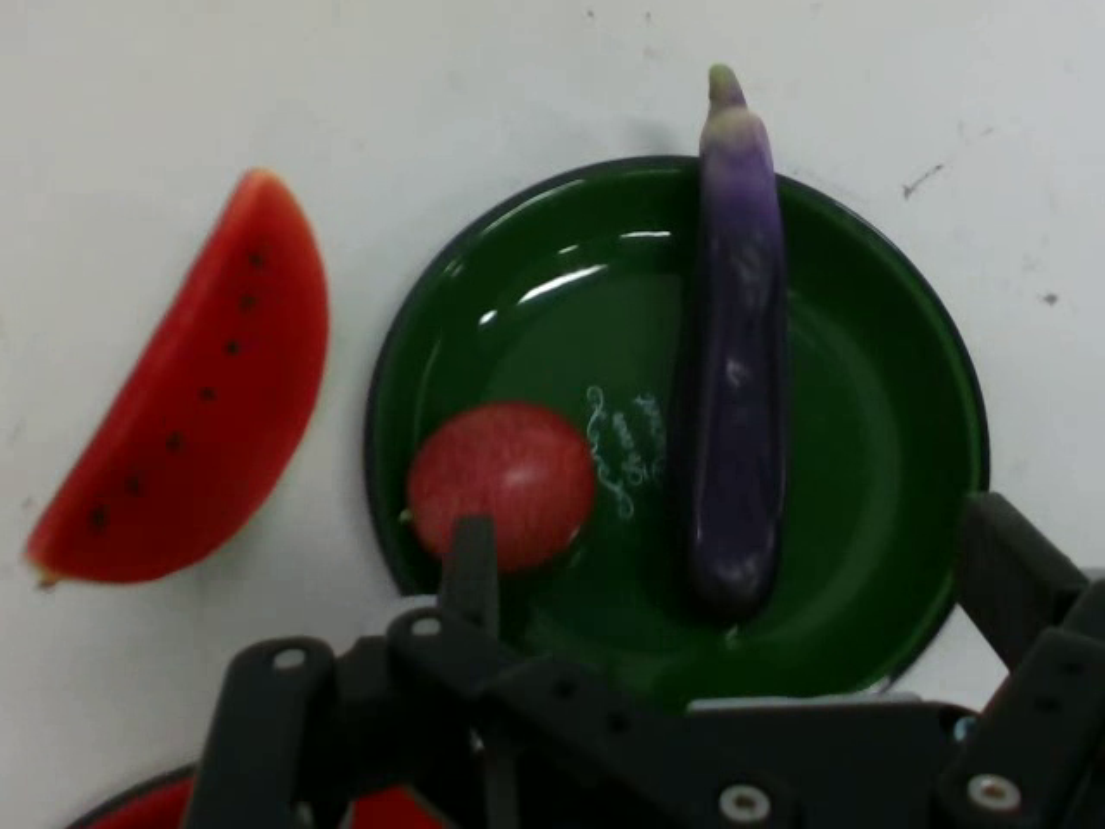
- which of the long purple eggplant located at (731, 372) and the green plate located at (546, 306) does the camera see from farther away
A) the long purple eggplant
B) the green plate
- B
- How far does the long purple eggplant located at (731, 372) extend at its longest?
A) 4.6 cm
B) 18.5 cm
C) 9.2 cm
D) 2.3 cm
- B
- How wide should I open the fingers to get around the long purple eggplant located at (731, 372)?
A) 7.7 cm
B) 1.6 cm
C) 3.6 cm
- C
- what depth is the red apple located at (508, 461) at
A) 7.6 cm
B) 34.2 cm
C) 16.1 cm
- B
